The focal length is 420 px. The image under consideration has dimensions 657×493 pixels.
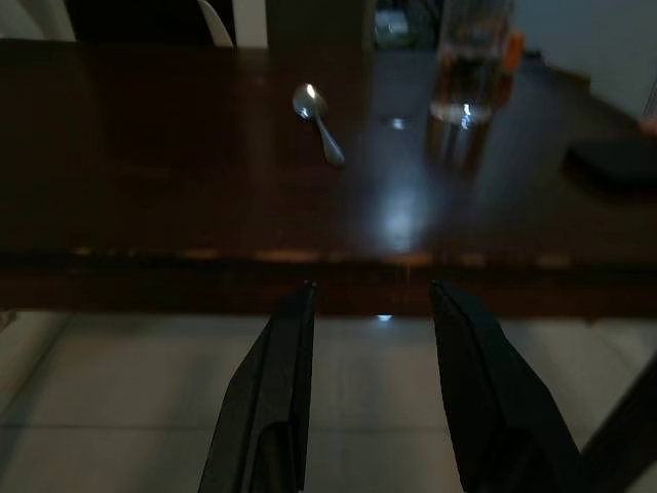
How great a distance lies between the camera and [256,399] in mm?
71

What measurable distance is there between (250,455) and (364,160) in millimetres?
313

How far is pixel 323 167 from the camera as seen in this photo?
34.5 cm

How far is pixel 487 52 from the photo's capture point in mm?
404

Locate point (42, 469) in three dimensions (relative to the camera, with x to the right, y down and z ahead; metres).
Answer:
(-0.586, 0.474, 0.877)

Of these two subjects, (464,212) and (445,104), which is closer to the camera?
(464,212)

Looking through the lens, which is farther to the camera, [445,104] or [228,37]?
[228,37]

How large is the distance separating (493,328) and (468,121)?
0.39m

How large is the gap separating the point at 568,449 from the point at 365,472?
970mm

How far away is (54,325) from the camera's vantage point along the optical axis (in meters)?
1.21

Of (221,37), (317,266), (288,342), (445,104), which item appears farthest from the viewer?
(221,37)

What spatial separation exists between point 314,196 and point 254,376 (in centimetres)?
23.5

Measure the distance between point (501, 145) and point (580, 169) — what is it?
69 mm

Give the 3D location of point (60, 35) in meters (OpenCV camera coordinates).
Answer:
(-0.543, -0.417, 0.864)

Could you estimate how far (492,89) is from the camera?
431 mm

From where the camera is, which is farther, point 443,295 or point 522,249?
point 522,249

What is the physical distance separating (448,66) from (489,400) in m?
0.41

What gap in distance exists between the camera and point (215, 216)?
281 millimetres

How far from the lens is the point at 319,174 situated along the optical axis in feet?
1.10

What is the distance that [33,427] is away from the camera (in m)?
0.95

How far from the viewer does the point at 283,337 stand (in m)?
0.09

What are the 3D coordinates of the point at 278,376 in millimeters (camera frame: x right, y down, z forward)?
(-9, 24, 75)

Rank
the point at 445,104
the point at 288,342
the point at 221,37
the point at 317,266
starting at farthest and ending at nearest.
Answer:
the point at 221,37
the point at 445,104
the point at 317,266
the point at 288,342
